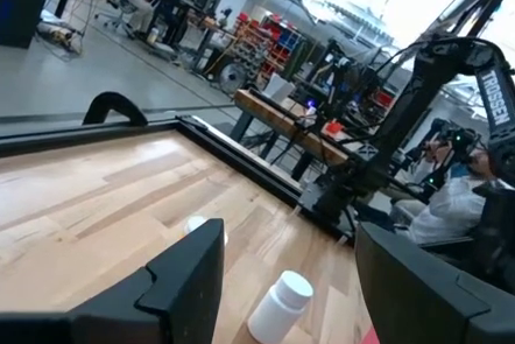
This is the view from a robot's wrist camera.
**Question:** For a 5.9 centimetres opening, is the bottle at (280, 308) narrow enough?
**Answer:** Yes

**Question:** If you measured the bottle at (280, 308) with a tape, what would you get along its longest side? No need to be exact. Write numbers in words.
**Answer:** Eight centimetres

